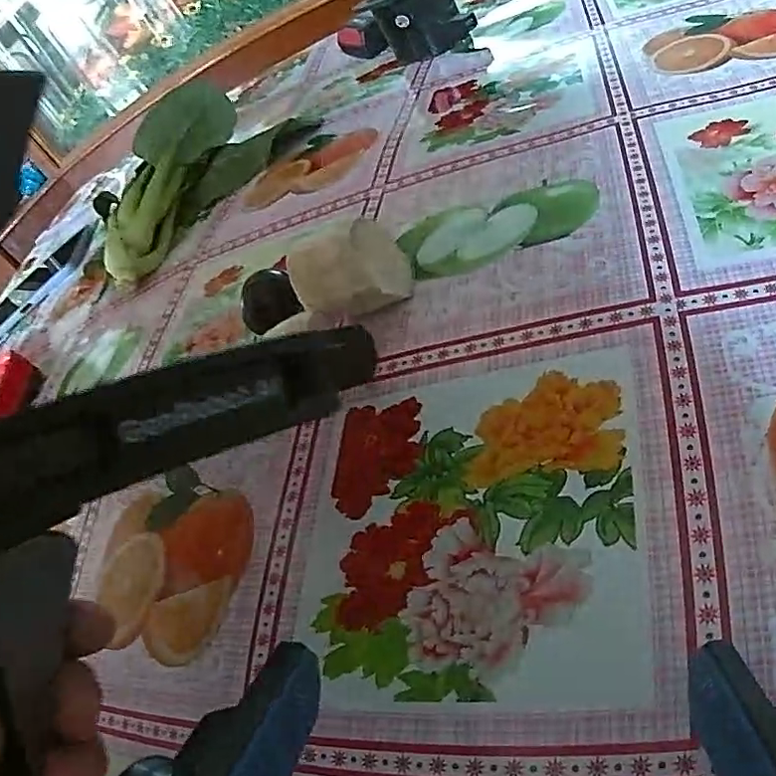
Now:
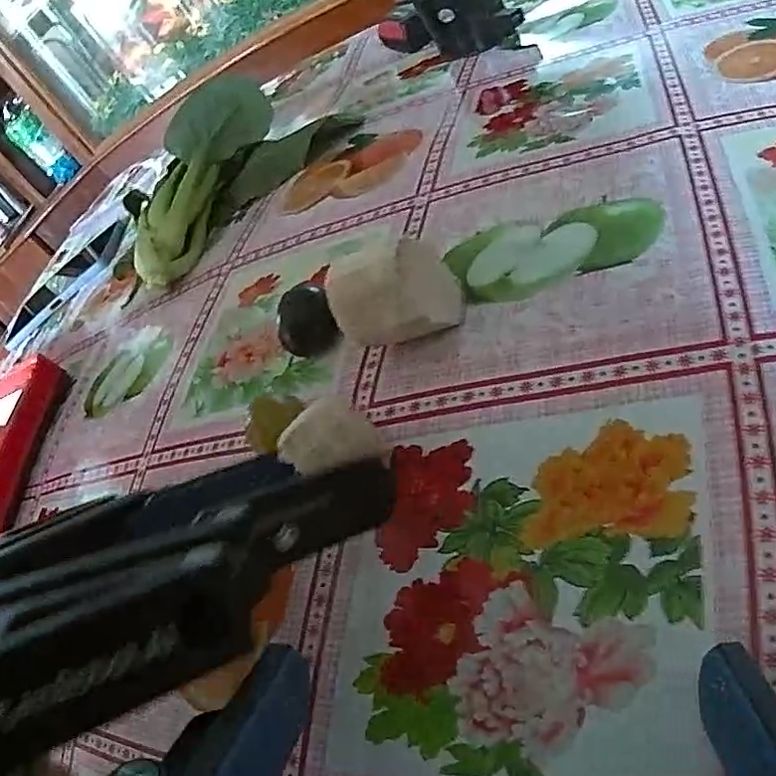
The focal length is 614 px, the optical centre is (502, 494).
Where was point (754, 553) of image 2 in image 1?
[681, 480]
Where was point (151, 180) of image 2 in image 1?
[118, 185]
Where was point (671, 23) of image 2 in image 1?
[614, 23]
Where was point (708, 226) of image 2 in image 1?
[640, 201]
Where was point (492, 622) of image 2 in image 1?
[440, 556]
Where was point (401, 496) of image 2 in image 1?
[355, 451]
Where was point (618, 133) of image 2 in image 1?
[559, 124]
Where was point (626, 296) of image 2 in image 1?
[562, 265]
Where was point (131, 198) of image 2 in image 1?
[101, 200]
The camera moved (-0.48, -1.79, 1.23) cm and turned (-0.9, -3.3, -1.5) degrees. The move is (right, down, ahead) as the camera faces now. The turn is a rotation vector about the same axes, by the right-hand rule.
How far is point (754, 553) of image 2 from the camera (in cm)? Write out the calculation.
In image 1: (681, 480)
Lens distortion: too large to triangulate
Estimated depth ≈ 12.8 cm
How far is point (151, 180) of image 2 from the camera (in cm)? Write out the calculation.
In image 1: (118, 185)
Lens distortion: too large to triangulate
Estimated depth ≈ 49.1 cm
